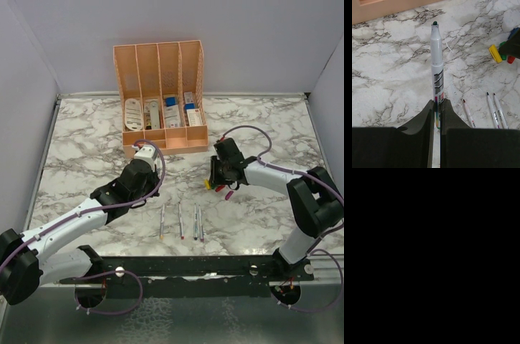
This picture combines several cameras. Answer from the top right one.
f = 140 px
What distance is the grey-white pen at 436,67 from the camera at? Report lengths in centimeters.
10.8cm
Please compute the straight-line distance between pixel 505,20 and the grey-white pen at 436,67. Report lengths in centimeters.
29.8cm
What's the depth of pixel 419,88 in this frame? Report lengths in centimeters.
26.5cm
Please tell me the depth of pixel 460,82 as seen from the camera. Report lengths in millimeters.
280mm
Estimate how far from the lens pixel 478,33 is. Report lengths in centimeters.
29.9cm
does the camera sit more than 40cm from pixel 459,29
no
